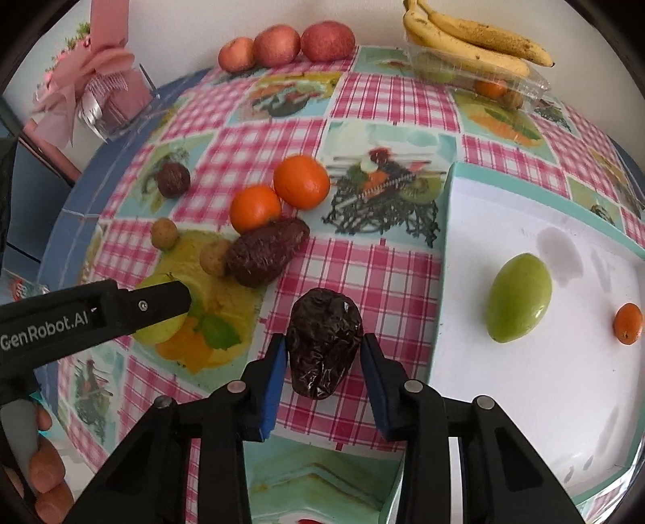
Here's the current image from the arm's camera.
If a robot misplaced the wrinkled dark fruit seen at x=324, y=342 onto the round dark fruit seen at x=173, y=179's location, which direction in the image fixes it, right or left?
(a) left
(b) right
(b) right

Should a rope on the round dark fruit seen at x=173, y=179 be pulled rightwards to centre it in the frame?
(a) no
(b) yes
(b) yes

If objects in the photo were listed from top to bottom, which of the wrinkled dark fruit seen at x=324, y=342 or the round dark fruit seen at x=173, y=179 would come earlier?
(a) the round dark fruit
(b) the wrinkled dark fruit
(a) the round dark fruit

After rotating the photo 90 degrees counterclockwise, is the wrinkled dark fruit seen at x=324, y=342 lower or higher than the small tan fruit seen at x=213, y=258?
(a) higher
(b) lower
(a) higher

